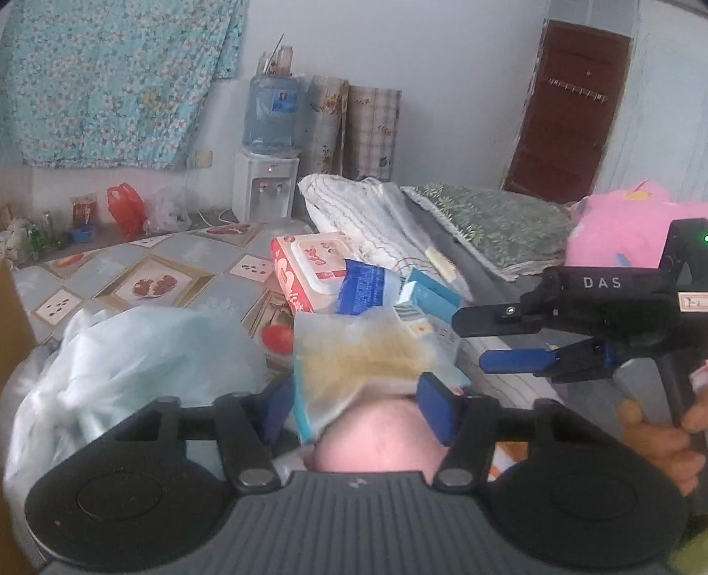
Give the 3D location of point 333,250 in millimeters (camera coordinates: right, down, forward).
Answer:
(-26, -47, 428)

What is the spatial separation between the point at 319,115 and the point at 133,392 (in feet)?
5.367

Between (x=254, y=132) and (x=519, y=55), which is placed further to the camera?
(x=519, y=55)

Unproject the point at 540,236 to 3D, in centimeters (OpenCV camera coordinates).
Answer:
(38.6, -10.9, 62.2)

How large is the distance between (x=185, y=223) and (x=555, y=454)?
1.720 metres

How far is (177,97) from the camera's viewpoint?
1.276 m

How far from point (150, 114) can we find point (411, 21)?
59.10 inches

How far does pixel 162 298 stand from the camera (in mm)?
367

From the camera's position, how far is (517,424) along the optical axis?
83 millimetres

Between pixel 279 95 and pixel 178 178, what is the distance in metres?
0.658

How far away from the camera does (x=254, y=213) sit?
159.0cm

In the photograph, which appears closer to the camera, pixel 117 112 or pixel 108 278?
pixel 108 278

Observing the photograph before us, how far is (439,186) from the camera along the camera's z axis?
65.1 cm

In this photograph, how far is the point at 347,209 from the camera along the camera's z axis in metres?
0.485

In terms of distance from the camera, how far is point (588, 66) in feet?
5.464

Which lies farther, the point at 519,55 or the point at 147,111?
the point at 519,55

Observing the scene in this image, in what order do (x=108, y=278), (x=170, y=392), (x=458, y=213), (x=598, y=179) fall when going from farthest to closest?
1. (x=598, y=179)
2. (x=458, y=213)
3. (x=108, y=278)
4. (x=170, y=392)

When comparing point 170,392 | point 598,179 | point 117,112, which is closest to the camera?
point 170,392

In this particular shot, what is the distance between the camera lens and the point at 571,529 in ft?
0.125

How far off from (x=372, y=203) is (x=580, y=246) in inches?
15.28

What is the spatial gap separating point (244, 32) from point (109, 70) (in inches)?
26.53

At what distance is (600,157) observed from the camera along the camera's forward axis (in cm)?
185.0

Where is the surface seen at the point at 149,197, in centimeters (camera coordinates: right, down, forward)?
(-101.5, -45.7, 142.6)
